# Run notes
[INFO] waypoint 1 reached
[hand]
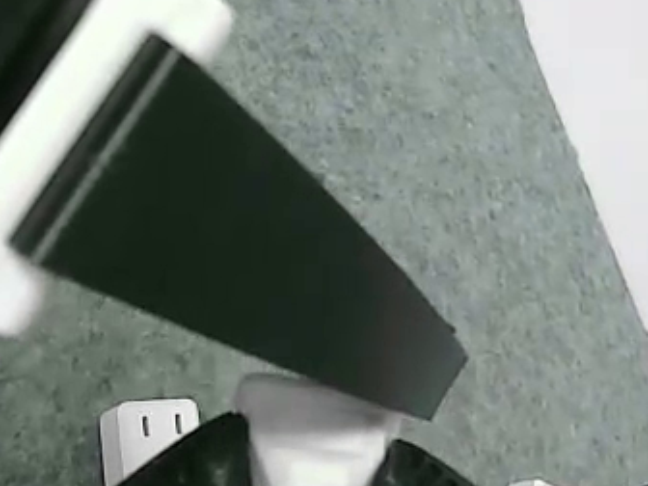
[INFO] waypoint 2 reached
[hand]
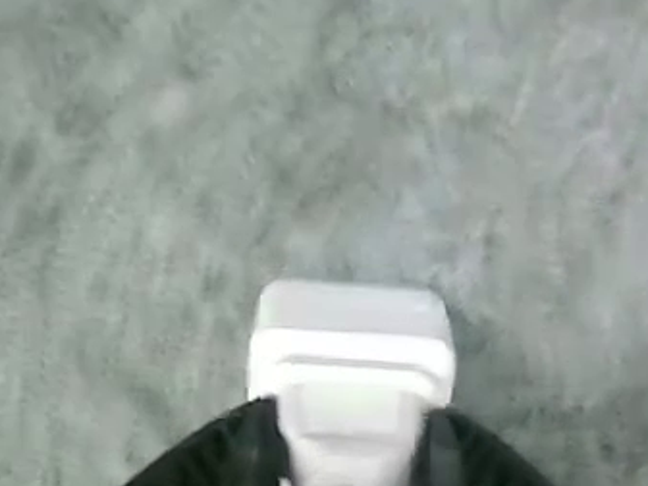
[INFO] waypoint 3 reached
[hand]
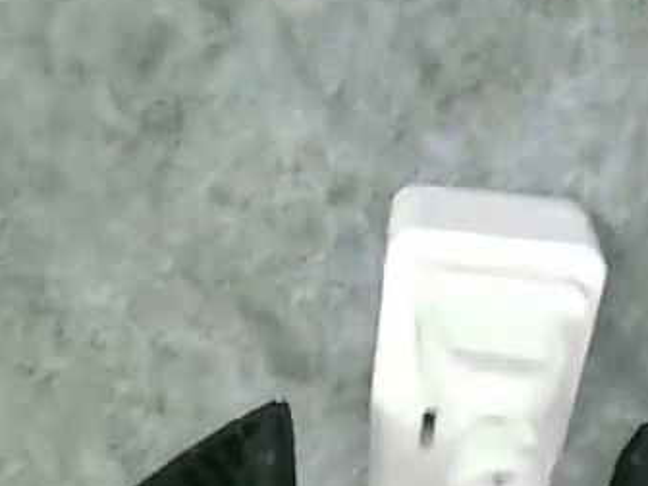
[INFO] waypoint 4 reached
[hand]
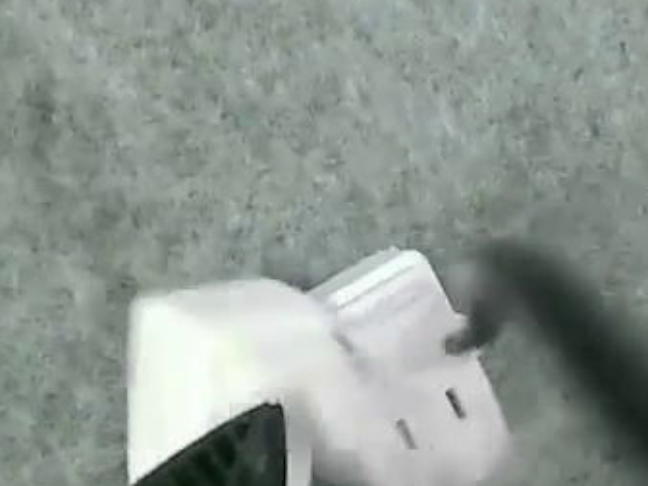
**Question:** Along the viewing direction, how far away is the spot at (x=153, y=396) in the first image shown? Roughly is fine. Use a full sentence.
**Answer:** The distance between the lens and the spot at (x=153, y=396) in the first image shown is 328 mm.

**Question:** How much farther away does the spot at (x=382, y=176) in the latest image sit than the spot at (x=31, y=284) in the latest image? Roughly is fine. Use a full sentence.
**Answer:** The difference in camera distance, the spot at (x=382, y=176) in the latest image minus the spot at (x=31, y=284) in the latest image, is 28 mm.

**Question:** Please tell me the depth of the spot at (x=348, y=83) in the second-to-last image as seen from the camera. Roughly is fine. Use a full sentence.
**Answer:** The spot at (x=348, y=83) in the second-to-last image appears at a camera distance of 128 mm.

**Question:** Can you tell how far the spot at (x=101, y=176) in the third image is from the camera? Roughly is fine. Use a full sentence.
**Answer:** From where the picture was taken, the spot at (x=101, y=176) in the third image is about 138 mm away.

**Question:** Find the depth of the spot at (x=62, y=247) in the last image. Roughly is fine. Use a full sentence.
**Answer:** From where the picture was taken, the spot at (x=62, y=247) in the last image is about 168 mm away.

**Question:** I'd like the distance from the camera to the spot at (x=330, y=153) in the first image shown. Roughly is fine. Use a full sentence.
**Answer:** The camera is separated from the spot at (x=330, y=153) in the first image shown by 433 mm.

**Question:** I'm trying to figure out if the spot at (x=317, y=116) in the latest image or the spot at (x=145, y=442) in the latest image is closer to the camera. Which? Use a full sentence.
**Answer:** Weighing the spot at (x=317, y=116) in the latest image against the spot at (x=145, y=442) in the latest image for camera distance, the nearer is the spot at (x=145, y=442) in the latest image.

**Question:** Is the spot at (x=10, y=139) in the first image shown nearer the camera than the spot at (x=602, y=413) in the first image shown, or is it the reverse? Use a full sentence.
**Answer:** Of the spot at (x=602, y=413) in the first image shown and the spot at (x=10, y=139) in the first image shown, the one nearer the lens is the spot at (x=10, y=139) in the first image shown.

